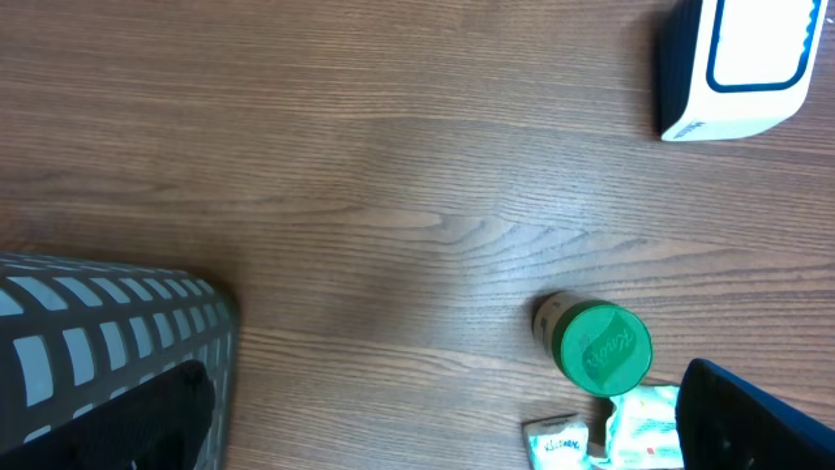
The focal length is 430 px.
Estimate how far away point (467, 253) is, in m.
0.386
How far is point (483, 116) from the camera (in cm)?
38.8
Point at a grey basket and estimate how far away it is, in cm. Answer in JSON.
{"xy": [106, 321], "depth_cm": 20.1}
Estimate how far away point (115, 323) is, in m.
0.207
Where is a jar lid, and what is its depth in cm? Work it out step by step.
Pixel: (604, 346)
Edges: (571, 321), (641, 379)
Apparent size = sqrt((641 - 571)**2 + (379 - 321)**2) = 91 px
Real size ~ 6.4 cm
Distance from the camera = focal length * real size / apparent size = 430 * 6.4 / 91 = 30.2 cm
